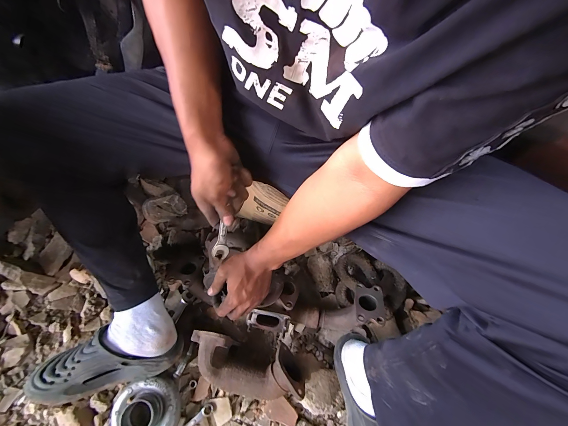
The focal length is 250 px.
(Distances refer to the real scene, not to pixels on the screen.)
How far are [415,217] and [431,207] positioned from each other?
0.80 inches

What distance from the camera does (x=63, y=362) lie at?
472 mm

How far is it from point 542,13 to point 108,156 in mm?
516

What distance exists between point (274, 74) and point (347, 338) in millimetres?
534

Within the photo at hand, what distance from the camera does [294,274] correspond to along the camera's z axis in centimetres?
62.2

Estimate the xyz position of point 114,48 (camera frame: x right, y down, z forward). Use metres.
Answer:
(-0.321, -0.312, 0.482)

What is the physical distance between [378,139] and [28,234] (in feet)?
2.712

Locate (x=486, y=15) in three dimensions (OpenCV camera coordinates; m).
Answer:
(0.110, -0.108, 0.139)

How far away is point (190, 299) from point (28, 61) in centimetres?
57.8

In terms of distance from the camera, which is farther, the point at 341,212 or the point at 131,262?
the point at 131,262

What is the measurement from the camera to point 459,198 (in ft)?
0.871

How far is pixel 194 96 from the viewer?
309 mm

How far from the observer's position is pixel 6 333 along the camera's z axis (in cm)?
53.7

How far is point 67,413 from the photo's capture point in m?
0.486

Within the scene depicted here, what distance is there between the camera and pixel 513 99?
0.156 m

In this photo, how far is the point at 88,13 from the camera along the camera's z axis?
0.437 metres

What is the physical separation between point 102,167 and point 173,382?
0.435 metres

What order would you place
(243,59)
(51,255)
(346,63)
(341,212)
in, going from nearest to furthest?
(346,63)
(243,59)
(341,212)
(51,255)

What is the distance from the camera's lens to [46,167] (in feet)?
1.363

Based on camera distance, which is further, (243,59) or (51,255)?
(51,255)

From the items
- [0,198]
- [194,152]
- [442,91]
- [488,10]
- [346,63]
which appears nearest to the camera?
[488,10]

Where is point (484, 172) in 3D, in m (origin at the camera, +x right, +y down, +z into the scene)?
(0.205, -0.042, 0.261)

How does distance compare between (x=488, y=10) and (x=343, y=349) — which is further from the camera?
(x=343, y=349)
